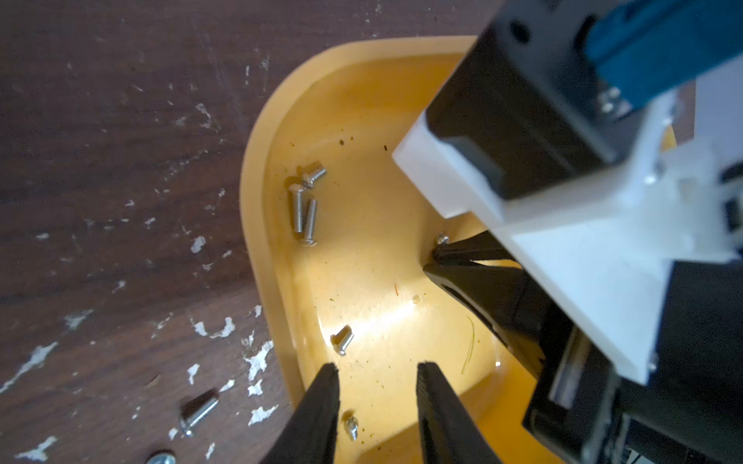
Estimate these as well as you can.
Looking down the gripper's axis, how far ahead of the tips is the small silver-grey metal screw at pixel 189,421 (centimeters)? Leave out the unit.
1.2
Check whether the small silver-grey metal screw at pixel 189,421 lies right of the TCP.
No
